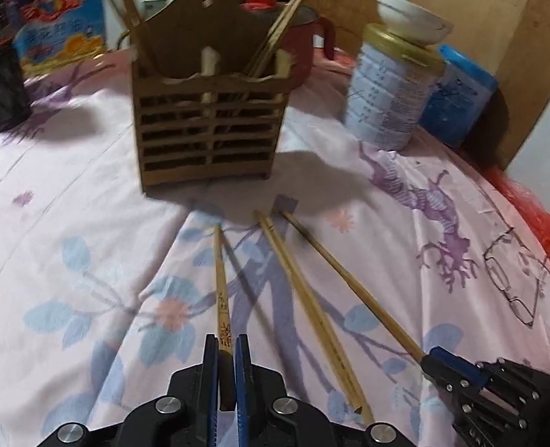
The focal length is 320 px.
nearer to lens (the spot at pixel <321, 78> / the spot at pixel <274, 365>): spot at pixel <274, 365>
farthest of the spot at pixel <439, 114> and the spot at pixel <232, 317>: spot at pixel <439, 114>
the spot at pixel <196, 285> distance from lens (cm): 25
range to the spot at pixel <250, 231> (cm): 30
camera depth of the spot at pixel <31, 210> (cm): 25
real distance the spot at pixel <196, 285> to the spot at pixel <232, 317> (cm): 4
